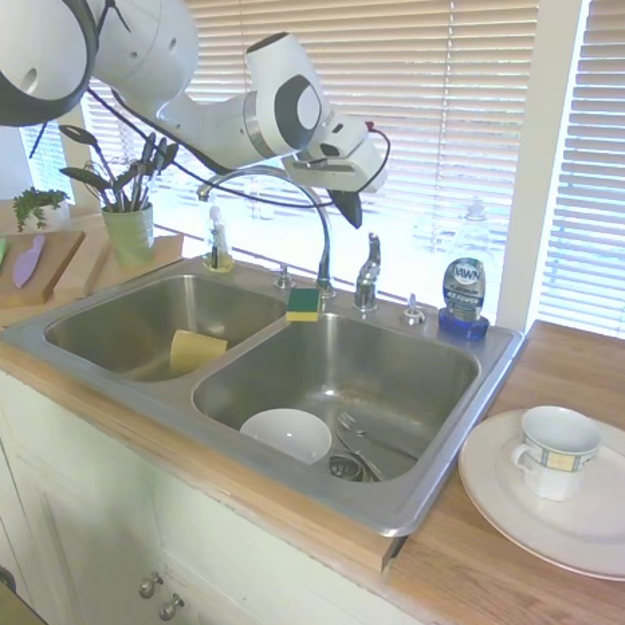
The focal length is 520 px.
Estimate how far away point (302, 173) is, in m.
0.895
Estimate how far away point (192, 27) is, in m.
0.507
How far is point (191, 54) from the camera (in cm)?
51.0
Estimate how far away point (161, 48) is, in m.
0.480
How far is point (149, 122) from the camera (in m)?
0.635
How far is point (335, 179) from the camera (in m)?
0.843
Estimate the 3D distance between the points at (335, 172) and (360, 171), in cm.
6.3
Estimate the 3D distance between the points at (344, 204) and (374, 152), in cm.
13.5
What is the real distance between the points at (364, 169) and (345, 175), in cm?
4.9
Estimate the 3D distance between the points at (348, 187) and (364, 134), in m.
0.093
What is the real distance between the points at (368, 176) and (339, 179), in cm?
6.7
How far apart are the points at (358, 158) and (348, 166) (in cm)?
3.4
